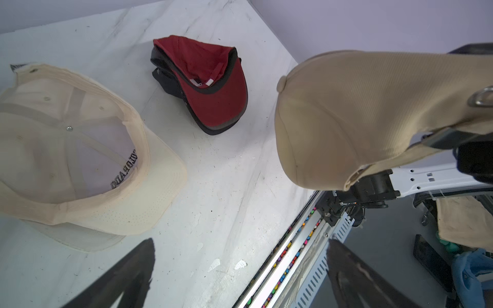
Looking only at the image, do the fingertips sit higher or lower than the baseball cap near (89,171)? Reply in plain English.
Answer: The fingertips are lower in the image.
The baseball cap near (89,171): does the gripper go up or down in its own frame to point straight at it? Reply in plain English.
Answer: Move the gripper down.
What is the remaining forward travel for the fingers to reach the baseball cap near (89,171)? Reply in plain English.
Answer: About 21 cm, forward only.
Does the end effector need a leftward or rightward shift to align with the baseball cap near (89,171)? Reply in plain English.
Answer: Should be left.
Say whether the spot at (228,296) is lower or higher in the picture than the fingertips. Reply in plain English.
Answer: The spot at (228,296) is lower in the picture.
